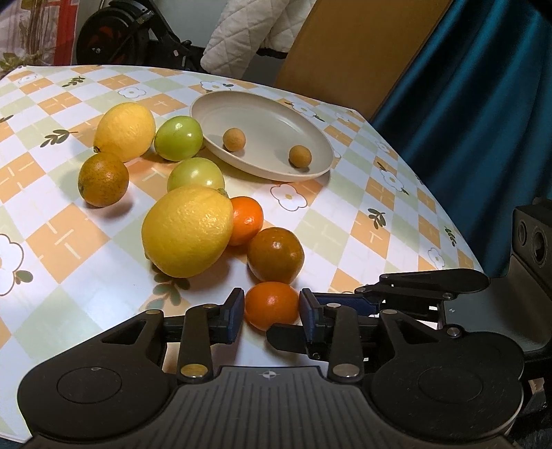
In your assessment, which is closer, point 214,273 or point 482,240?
point 214,273

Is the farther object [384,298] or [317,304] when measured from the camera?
[384,298]

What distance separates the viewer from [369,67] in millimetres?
578

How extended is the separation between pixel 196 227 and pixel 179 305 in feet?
0.199

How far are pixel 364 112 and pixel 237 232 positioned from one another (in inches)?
27.34

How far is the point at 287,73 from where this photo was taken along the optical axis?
641mm

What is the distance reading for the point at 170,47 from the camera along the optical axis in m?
0.693

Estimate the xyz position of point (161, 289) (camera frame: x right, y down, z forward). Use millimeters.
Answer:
(-76, 39, 167)

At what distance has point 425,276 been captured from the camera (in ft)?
0.548

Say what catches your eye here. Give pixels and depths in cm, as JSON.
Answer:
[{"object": "table", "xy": [103, 262], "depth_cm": 15.9}]

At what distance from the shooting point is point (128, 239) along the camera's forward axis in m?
0.178

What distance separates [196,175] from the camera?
7.51 inches

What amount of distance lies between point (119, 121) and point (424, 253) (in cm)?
40.9

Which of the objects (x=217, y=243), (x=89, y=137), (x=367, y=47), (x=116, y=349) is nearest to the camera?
(x=116, y=349)

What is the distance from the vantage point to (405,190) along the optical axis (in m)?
0.433

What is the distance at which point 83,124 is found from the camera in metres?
0.227

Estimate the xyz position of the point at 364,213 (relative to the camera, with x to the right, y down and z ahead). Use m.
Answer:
(0.125, -0.028, 0.324)

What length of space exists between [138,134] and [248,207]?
12.2 centimetres
